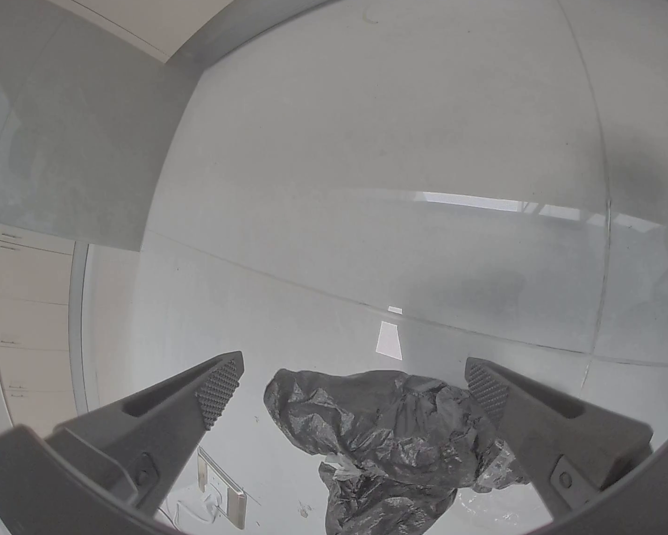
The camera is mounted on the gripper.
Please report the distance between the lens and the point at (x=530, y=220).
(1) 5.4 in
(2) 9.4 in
1
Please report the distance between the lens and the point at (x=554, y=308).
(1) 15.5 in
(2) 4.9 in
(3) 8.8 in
2
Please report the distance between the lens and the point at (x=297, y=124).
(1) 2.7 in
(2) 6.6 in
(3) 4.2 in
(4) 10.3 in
4
